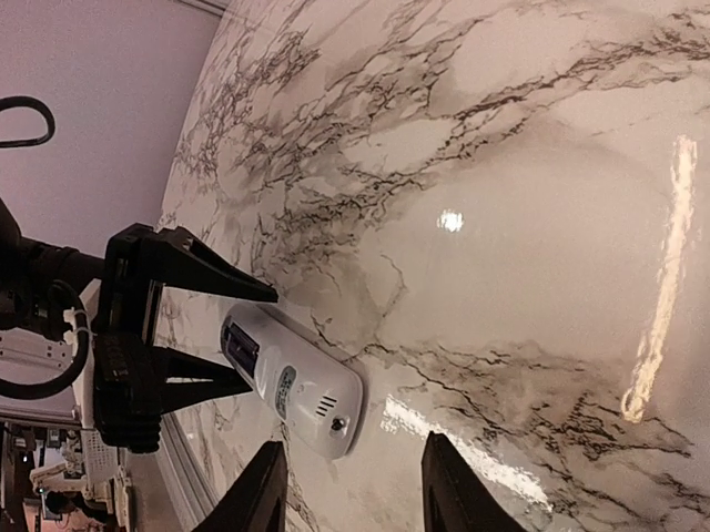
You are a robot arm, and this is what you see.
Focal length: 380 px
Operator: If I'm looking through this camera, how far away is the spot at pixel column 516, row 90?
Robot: about 5.0 in
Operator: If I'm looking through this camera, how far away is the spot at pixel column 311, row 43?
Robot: about 11.0 in
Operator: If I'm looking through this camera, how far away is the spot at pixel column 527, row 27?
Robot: about 4.9 in
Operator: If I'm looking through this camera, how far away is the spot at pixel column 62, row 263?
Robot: about 7.1 in
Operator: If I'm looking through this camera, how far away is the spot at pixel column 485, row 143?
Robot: about 5.4 in
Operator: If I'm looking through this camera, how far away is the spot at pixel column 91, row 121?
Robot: about 25.5 in
